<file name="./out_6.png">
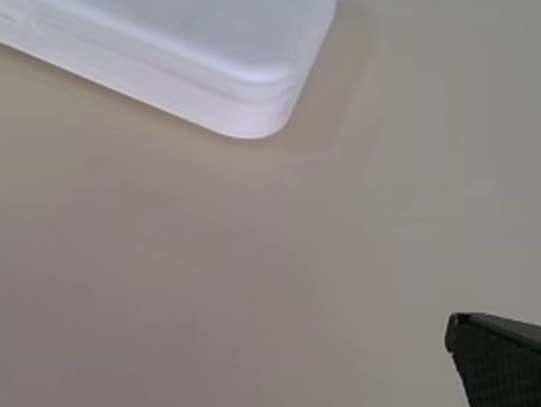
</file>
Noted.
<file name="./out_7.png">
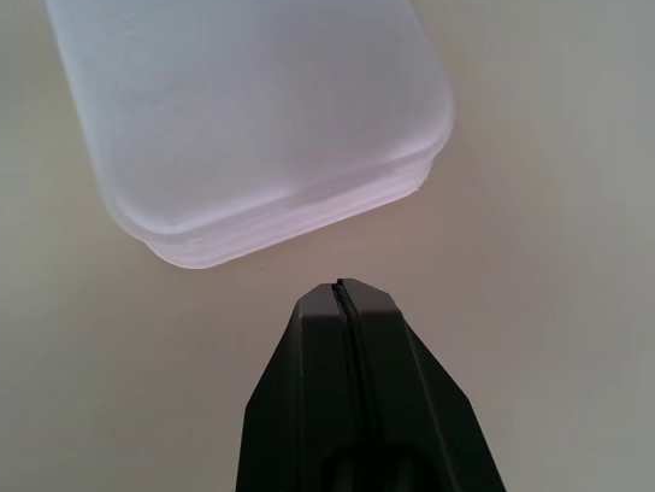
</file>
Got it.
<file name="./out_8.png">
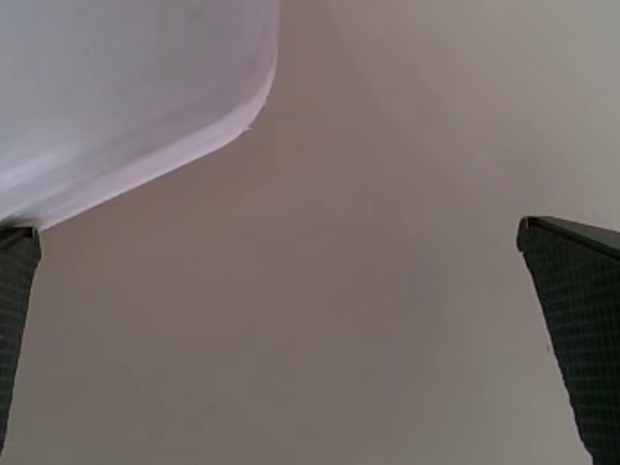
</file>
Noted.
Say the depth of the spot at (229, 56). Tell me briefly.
Approximately 93 millimeters.

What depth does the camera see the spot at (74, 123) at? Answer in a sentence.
The depth is 87 millimeters.

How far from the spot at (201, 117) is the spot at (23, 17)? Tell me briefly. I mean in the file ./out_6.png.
Around 59 millimeters.

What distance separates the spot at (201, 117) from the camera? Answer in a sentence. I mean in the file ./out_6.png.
It's roughly 233 millimeters from the lens.

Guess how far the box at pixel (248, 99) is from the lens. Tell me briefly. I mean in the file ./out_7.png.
105 millimeters, roughly.

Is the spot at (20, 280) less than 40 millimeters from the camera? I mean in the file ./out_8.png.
no

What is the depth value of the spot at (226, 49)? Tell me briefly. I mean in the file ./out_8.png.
Looks like 93 millimeters.

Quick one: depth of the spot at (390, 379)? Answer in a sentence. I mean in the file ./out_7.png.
I'd say 61 millimeters.

